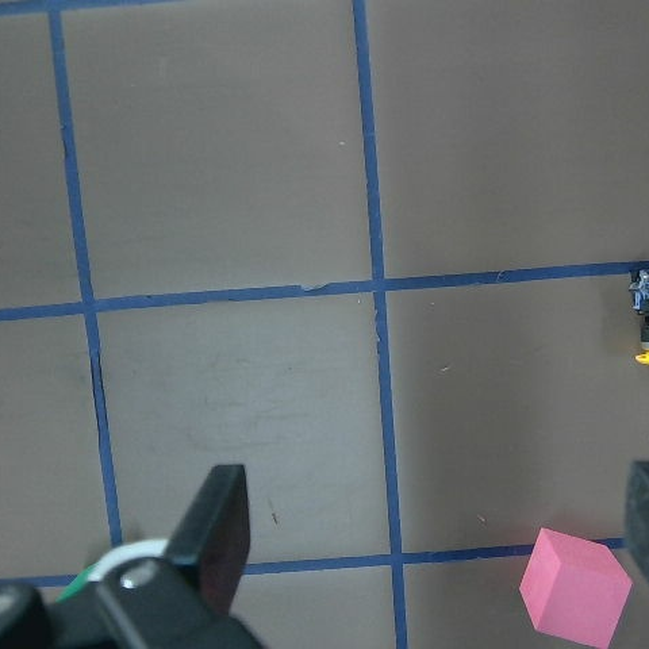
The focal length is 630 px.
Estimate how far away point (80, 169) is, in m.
0.503
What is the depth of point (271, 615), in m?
0.553
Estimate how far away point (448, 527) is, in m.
0.543
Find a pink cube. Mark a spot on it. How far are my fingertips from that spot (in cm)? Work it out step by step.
Where the fingertips would meet: at (436, 476), depth ≈ 15.9 cm
Pink cube: at (576, 587), depth ≈ 47.8 cm
Forward = object depth - fingertip depth = 47.8 - 15.9 = 31.9 cm
Right of the fingertips ≈ 12.9 cm
Down from the fingertips ≈ 16.2 cm
Total distance = √(forward² + right² + down²) = √(31.9² + 12.9² + 16.2²) = 38.0 cm
